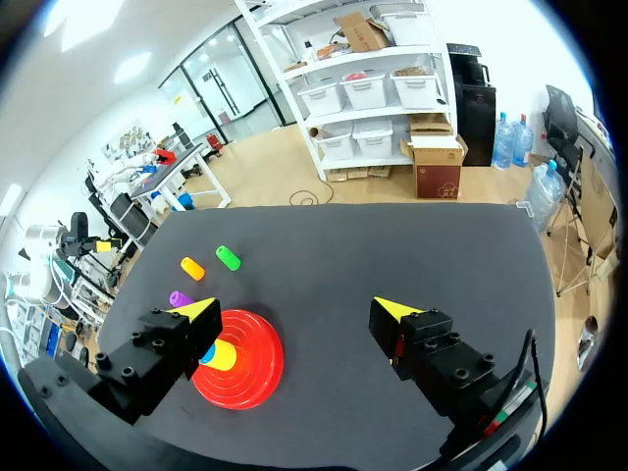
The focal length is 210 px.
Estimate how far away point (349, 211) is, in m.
0.41
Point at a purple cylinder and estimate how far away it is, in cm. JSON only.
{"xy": [180, 299], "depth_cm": 34.1}
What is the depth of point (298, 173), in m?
2.14
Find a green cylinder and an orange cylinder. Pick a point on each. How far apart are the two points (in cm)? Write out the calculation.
Green cylinder: at (228, 257), depth ≈ 40.0 cm
Orange cylinder: at (190, 267), depth ≈ 41.8 cm
Offset across the image ≈ 10.7 cm
Depth offset = 41.8 - 40.0 = 1.8 cm
Straight-line distance = sqrt(offset across the image^2 + depth offset^2) = sqrt(10.7^2 + 1.8^2) = 10.9 cm
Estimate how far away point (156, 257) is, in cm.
59.2
